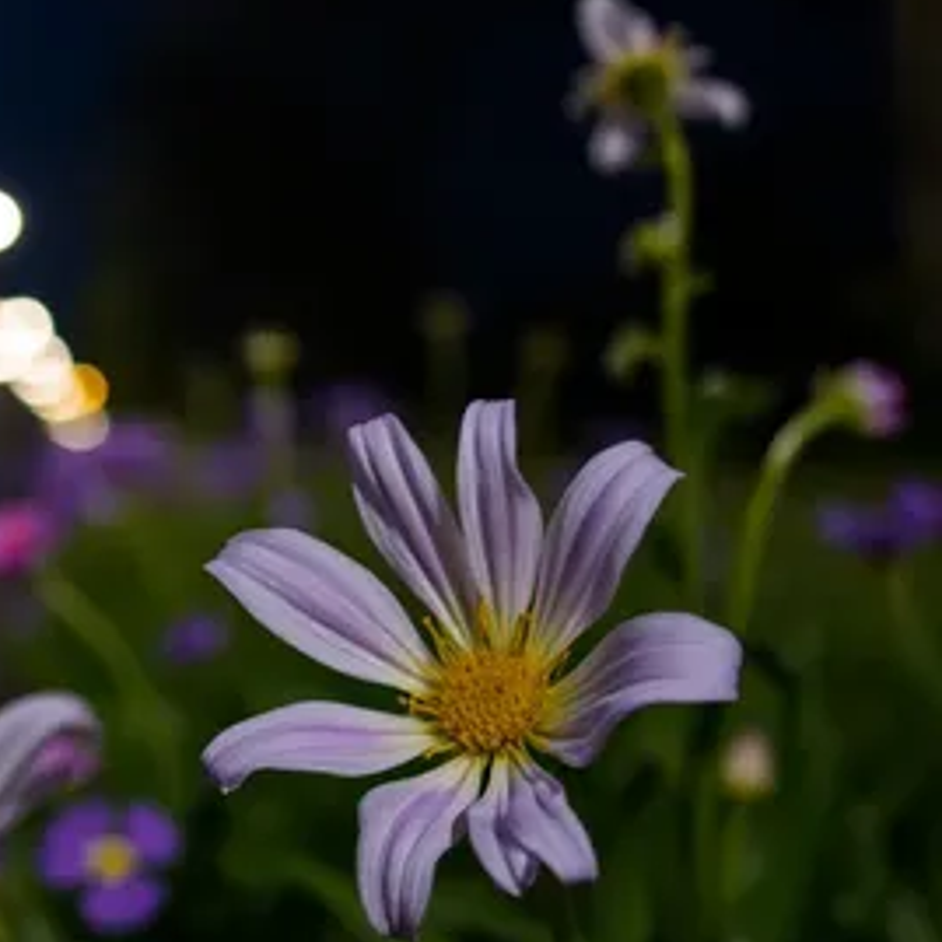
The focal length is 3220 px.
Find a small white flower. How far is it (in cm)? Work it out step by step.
Position in the image: (642, 78)
Edges: (576, 15), (740, 127)
Size in pixels = √((740 − 576)² + (127 − 15)²) = 199 px
Real size ≈ 3.3 cm
Distance = focal length × real size / size in pixels = 3220 × 3.3 / 199 = 53.4 cm
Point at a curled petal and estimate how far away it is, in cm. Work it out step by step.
Position in the image: (499, 509)
Edges: (485, 404), (509, 621)
Size in pixels = √((509 − 485)² + (621 − 404)²) = 218 px
Real size ≈ 2.5 cm
Distance = focal length × real size / size in pixels = 3220 × 2.5 / 218 = 36.9 cm
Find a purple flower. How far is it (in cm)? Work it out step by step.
Position in the image: (471, 656)
Edges: (365, 908), (618, 446)
Size in pixels = √((618 − 365)² + (908 − 446)²) = 527 px
Real size ≈ 6.0 cm
Distance = focal length × real size / size in pixels = 3220 × 6.0 / 527 = 36.7 cm
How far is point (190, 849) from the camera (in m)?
0.590
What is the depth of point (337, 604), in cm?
36.9
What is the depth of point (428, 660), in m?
0.370
